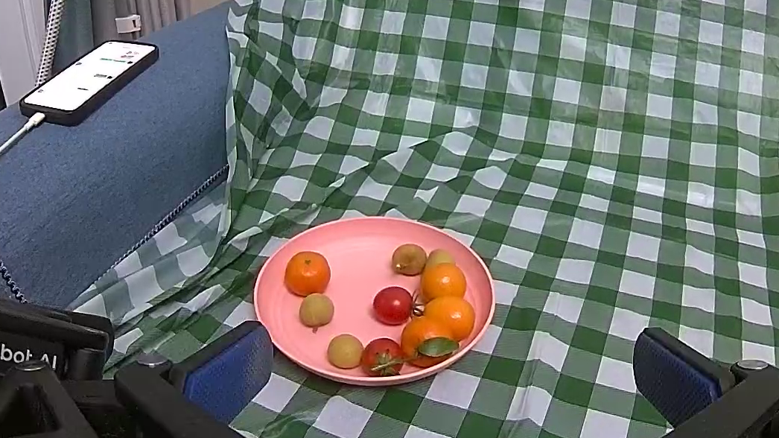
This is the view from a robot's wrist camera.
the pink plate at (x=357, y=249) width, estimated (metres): 0.195
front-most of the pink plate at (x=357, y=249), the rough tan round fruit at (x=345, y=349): rough tan round fruit
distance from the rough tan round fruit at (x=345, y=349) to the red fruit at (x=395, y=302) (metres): 0.059
